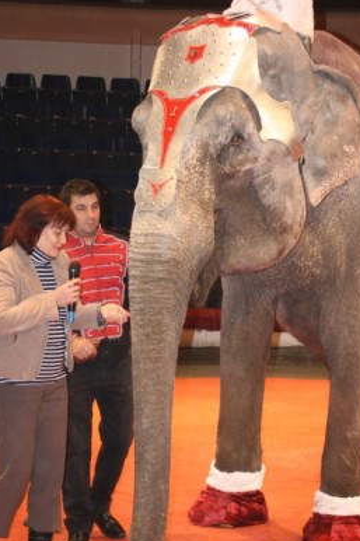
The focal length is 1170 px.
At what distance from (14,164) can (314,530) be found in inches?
330

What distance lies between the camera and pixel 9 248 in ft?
14.2

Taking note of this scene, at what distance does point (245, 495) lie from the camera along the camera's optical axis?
505cm

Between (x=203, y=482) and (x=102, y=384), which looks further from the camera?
(x=203, y=482)

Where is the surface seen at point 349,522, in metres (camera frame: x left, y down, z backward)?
(-0.67, 1.00, -4.64)

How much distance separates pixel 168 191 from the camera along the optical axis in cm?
380

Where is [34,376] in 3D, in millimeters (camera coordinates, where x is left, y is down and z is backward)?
(521, 378, -4193)

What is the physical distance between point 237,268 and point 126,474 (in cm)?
212

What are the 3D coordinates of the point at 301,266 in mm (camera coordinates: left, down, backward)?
(-478, -14, -4568)

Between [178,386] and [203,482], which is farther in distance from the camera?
[178,386]

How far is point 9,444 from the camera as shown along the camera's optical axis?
4.21m

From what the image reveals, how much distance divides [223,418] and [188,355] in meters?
4.63

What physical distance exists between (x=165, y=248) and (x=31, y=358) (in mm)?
757

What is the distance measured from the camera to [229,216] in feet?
13.2

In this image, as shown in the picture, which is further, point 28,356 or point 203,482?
point 203,482

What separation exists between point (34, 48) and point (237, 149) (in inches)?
523

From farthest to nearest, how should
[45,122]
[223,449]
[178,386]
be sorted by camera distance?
[45,122], [178,386], [223,449]

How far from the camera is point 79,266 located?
13.9 feet

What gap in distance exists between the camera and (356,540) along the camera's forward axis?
182 inches

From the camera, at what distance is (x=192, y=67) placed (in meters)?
4.00

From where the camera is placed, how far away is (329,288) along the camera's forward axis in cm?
461

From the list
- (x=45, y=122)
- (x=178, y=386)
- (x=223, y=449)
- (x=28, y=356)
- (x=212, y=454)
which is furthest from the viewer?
(x=45, y=122)

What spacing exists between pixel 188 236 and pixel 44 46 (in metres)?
13.4
